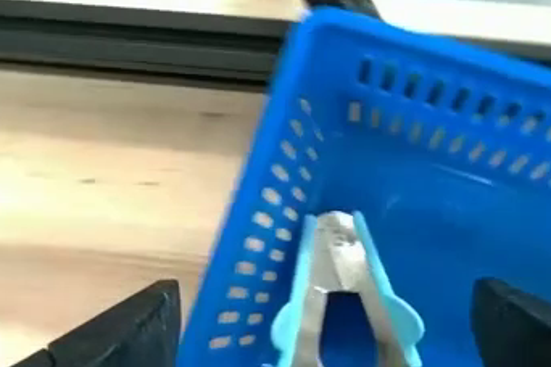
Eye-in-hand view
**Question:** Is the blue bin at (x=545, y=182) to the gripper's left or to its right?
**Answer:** right

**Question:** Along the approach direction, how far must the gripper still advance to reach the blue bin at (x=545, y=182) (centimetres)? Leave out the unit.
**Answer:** 6.8

